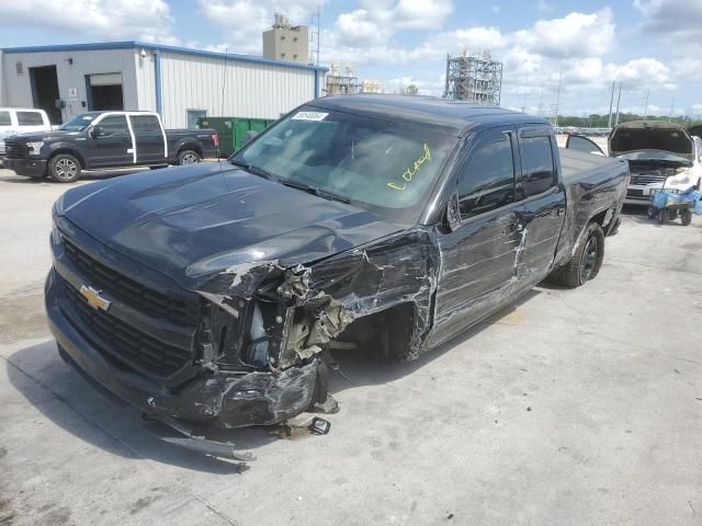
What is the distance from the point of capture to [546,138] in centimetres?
532

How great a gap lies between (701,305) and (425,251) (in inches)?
181

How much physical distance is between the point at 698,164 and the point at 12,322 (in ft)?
45.0

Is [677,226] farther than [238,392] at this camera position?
Yes

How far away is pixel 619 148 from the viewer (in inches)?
551

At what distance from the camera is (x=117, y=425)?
326cm

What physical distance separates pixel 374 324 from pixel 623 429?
1.76 m

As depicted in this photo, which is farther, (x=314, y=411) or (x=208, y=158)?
(x=208, y=158)

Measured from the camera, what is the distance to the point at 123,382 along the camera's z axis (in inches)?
111

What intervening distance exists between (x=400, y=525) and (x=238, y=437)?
108 centimetres

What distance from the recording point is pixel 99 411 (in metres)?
3.39

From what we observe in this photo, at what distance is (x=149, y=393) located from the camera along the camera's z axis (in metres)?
2.73

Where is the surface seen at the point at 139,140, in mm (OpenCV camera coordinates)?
(-5810, -3366, 15555)

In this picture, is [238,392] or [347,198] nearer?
[238,392]

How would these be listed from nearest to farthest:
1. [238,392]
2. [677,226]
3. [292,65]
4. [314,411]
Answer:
1. [238,392]
2. [314,411]
3. [677,226]
4. [292,65]

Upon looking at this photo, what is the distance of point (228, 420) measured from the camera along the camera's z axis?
279 centimetres

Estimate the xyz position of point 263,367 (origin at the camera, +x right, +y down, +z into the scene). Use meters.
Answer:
(-0.43, 0.52, 2.78)

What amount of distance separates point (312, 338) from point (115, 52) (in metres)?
23.4

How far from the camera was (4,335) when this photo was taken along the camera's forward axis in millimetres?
4402

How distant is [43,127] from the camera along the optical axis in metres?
18.2

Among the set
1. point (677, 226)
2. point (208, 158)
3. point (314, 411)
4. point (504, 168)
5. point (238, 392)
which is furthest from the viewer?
point (208, 158)

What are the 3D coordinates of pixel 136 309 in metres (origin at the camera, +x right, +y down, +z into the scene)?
(-1.05, 0.23, 2.78)

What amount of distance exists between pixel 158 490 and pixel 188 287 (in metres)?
1.04
